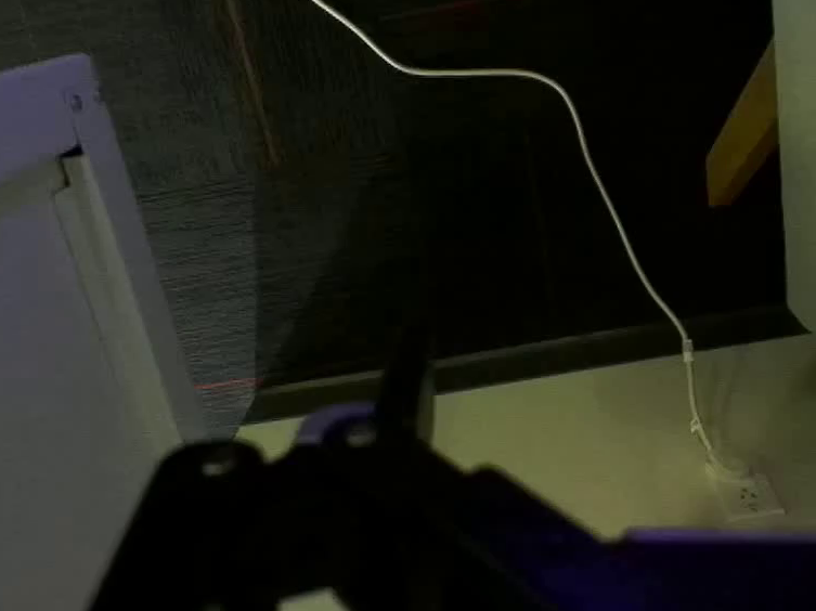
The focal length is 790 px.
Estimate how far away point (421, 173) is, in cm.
132.7
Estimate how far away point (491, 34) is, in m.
1.24
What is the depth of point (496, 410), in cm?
132.0
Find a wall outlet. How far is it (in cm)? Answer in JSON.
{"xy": [751, 502], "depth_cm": 99.2}
